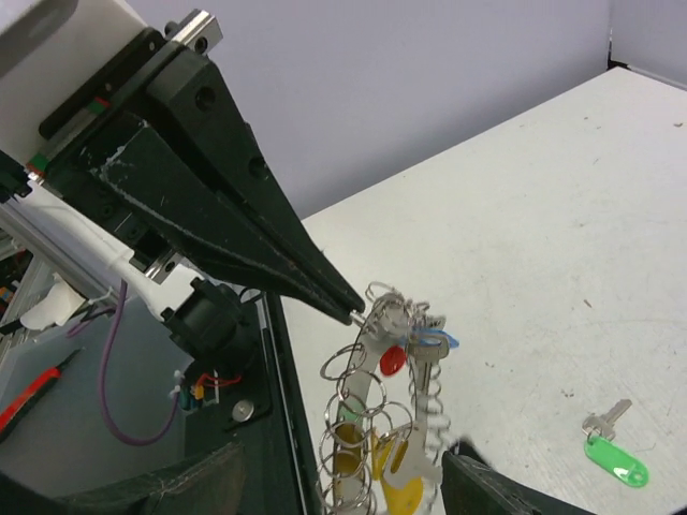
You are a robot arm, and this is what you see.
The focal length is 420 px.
Prompt: What is the distance between the camera and the point at 672,232?
Response: 47.2 centimetres

Prompt: nearer the camera? the point at 280,59 or the point at 588,273
Response: the point at 588,273

Prompt: depth from camera for the point at 306,322
Response: 59.8 centimetres

Prompt: From this vantage point, how far off is the point at 438,341?
Response: 18.5 centimetres

Prompt: Looking at this photo, what's the depth of the point at 205,422?
Response: 52.9 centimetres

Prompt: Does the gap between the lens and the point at 237,230 exceed 7 centimetres? (Y/N)
Response: Y

Prompt: What is the direct line distance between the point at 237,230 and the point at 280,59?
Response: 54.4 centimetres

